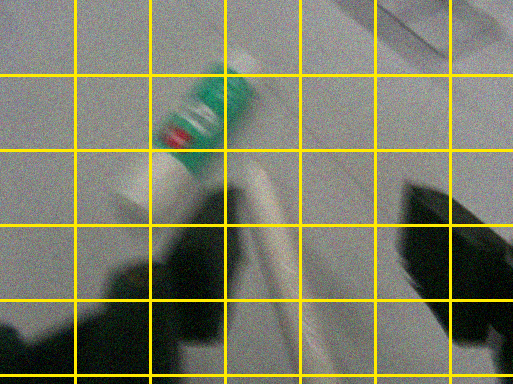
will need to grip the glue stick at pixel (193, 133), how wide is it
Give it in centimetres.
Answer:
Around 2.4 cm, I'd say.
